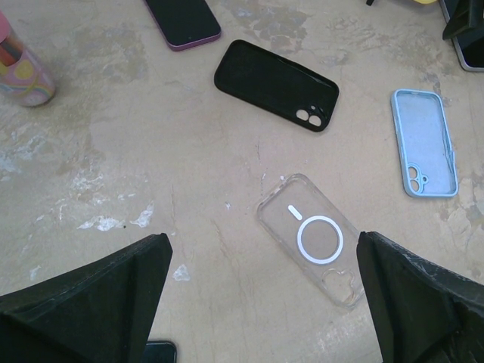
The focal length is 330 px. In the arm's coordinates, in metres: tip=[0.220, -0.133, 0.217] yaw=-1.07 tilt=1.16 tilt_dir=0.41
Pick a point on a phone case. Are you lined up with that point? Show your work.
Phone case: pixel (257, 76)
Going straight down, the gripper lands at: (232, 268)
Error right in the image ≈ 0.018 m
Error up in the image ≈ 0.232 m
Image right, in the arm's axes = (cos(yaw), sin(yaw)) = (cos(-1.07), sin(-1.07)) = (0.480, -0.877)
Image up, in the arm's axes = (-sin(yaw), cos(yaw)) = (0.877, 0.480)
Move = error right × image right + error up × image up = 0.018 × (0.480, -0.877) + 0.232 × (0.877, 0.480) = (0.212, 0.096) m
Goal = tip + move = (0.220, -0.133) + (0.212, 0.096) = (0.432, -0.037) m
Length of the move = √(0.212² + 0.096²) = 0.233 m
Lined up (within 0.02 m)? 0.233 ≥ 0.02, so no
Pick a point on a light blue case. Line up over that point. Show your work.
Light blue case: pixel (426, 155)
Going straight down, the gripper lands at: (232, 268)
Error right in the image ≈ 0.249 m
Error up in the image ≈ 0.150 m
Image right, in the arm's axes = (cos(yaw), sin(yaw)) = (cos(-1.07), sin(-1.07)) = (0.480, -0.877)
Image up, in the arm's axes = (-sin(yaw), cos(yaw)) = (0.877, 0.480)
Move = error right × image right + error up × image up = 0.249 × (0.480, -0.877) + 0.150 × (0.877, 0.480) = (0.251, -0.146) m
Goal = tip + move = (0.220, -0.133) + (0.251, -0.146) = (0.471, -0.279) m
Length of the move = √(0.251² + (-0.146)²) = 0.290 m
Lined up before the move (within 0.02 m)? 0.290 ≥ 0.02, so no
